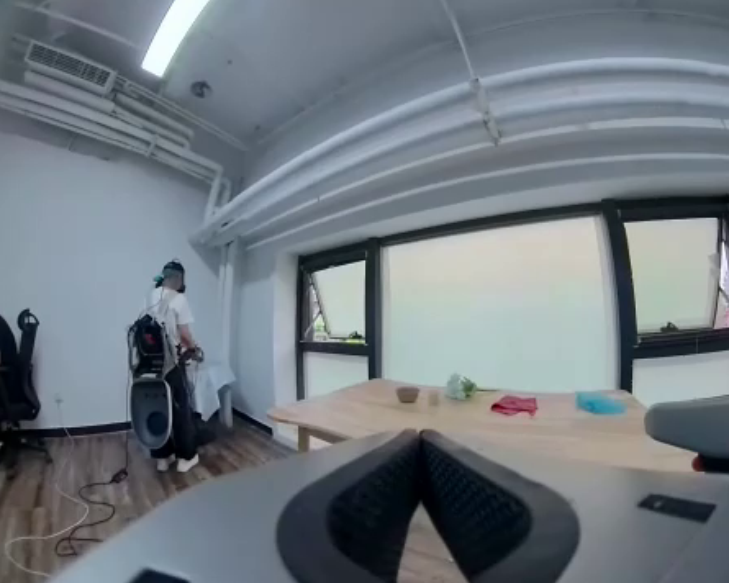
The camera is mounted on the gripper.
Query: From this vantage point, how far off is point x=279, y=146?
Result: Approx. 241.3 centimetres
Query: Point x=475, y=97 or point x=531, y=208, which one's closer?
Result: Point x=475, y=97
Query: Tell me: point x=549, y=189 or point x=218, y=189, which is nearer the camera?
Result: Point x=549, y=189
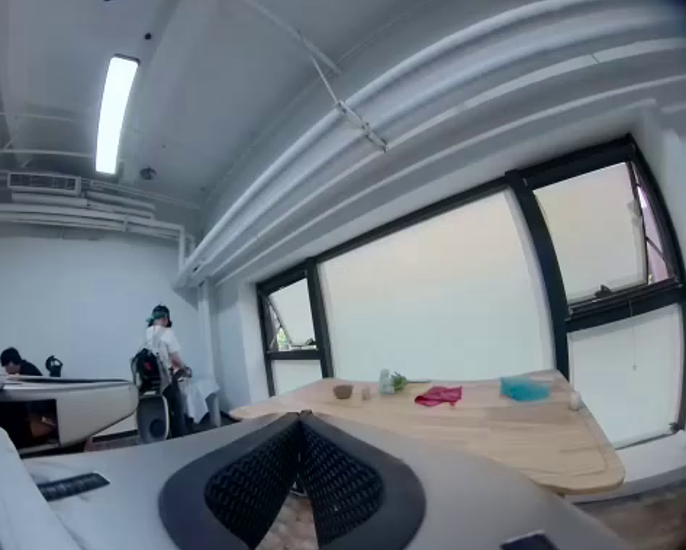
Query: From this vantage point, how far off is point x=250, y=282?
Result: Approx. 242.4 centimetres
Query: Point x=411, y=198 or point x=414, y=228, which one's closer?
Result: Point x=411, y=198
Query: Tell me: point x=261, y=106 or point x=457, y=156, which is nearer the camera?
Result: Point x=457, y=156
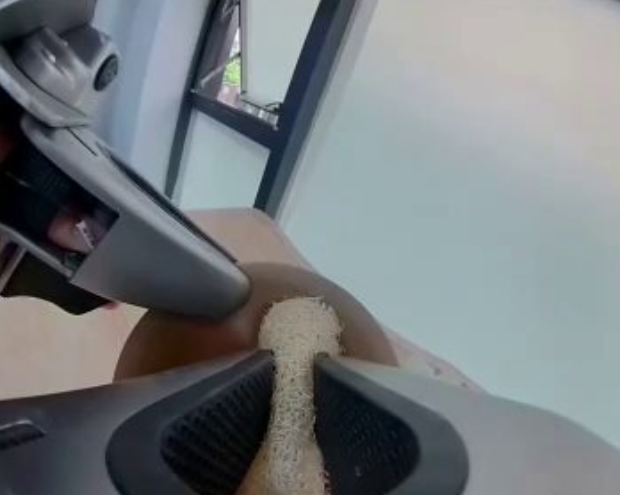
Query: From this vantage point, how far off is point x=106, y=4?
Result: Approx. 104.1 centimetres
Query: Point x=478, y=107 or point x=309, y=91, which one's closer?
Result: Point x=478, y=107
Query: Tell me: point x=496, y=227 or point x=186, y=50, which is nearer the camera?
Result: Point x=496, y=227
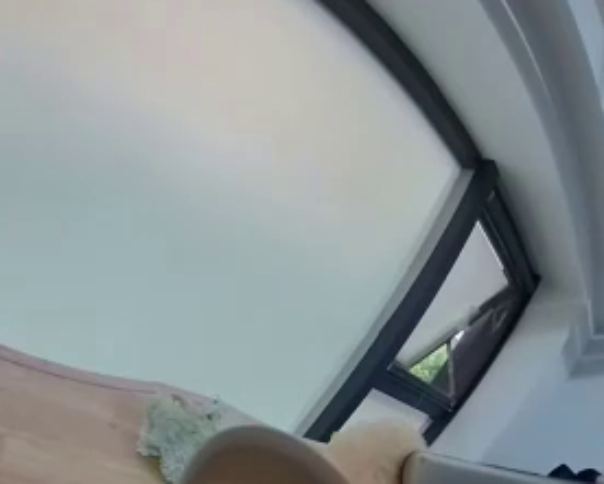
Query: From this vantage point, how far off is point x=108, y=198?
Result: Approx. 67.1 centimetres
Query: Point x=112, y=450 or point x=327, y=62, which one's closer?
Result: Point x=112, y=450
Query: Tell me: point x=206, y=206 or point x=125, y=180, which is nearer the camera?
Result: Point x=125, y=180
